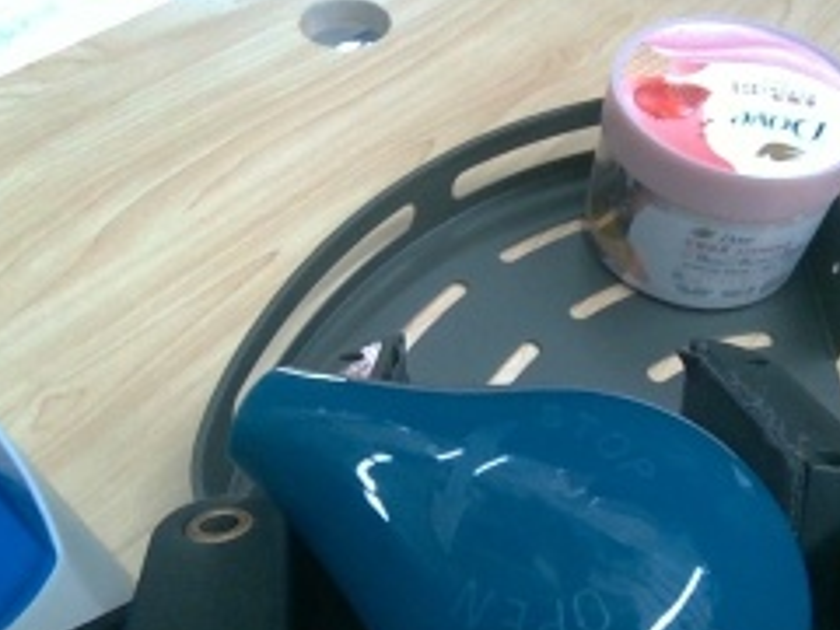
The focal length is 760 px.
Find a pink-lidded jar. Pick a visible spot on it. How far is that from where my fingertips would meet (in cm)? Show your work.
Where the fingertips would meet: pixel (541, 425), depth ~ 11.4 cm
Pink-lidded jar: pixel (736, 120), depth ~ 26.6 cm
Forward = object depth - fingertip depth = 26.6 - 11.4 = 15.2 cm
Right of the fingertips ~ 8.2 cm
Down from the fingertips ~ -9.7 cm
Total distance = sqrt(forward**2 + right**2 + down**2) = sqrt(15.2**2 + 8.2**2 + (-9.7)**2) = 19.8 cm
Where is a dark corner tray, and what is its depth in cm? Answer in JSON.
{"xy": [428, 243], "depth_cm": 31.7}
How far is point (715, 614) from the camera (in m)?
0.07
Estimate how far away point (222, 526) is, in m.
0.08
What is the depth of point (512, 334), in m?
0.30
